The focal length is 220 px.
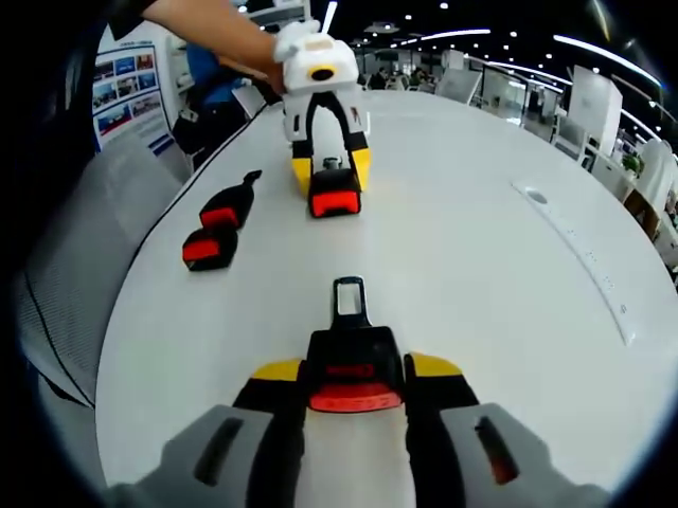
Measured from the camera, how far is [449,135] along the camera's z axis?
418mm

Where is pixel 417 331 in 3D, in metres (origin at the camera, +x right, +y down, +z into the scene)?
(0.045, 0.048, 0.135)

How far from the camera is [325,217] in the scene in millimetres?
222

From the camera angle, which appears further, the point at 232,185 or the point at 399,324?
the point at 232,185

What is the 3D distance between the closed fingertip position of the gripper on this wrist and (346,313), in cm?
3.2

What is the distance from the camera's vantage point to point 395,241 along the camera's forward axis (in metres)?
0.193

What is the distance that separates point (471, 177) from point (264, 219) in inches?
11.29

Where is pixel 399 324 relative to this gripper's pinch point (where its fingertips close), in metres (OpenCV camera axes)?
(0.030, -0.018, 0.015)

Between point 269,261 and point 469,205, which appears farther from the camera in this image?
point 469,205

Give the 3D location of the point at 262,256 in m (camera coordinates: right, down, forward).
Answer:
(-0.078, -0.002, 0.192)

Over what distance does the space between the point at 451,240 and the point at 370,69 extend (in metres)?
6.580

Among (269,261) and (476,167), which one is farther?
(476,167)

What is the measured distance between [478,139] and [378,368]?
22.08 inches

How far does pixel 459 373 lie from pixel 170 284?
0.253 meters

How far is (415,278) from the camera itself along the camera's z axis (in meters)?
0.164

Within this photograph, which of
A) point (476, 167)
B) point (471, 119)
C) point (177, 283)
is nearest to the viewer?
point (177, 283)

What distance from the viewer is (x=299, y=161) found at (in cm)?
22.0

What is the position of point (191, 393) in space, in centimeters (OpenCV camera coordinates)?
(-11.1, 9.6, 10.6)

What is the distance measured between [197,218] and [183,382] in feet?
0.724

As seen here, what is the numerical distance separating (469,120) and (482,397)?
0.832 meters

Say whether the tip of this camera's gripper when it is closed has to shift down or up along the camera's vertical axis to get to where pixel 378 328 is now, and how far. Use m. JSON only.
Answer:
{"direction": "up", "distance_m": 0.025}

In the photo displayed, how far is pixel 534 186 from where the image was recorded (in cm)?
26.5

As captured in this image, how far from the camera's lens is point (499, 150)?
0.371 meters

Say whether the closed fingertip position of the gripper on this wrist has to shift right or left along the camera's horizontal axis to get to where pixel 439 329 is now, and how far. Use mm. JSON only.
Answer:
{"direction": "right", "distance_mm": 56}

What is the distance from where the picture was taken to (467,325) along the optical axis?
5.25 inches

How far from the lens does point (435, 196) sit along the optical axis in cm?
24.0

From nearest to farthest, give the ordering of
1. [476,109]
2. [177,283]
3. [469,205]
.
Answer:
[177,283], [469,205], [476,109]
